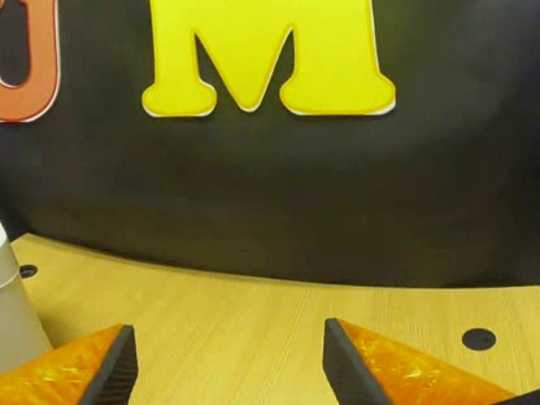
the spot at (449, 236) vs the spot at (362, 392) closest	The spot at (362, 392).
estimated depth of the spot at (243, 16)	0.496 metres.
deeper object, the spot at (245, 47) vs the spot at (470, 308)	The spot at (470, 308).
the spot at (395, 131) depth from viewpoint	0.523 metres.
estimated depth of the spot at (475, 244)	0.608 metres.
distance the spot at (475, 244) to the spot at (245, 47)	0.488 metres.
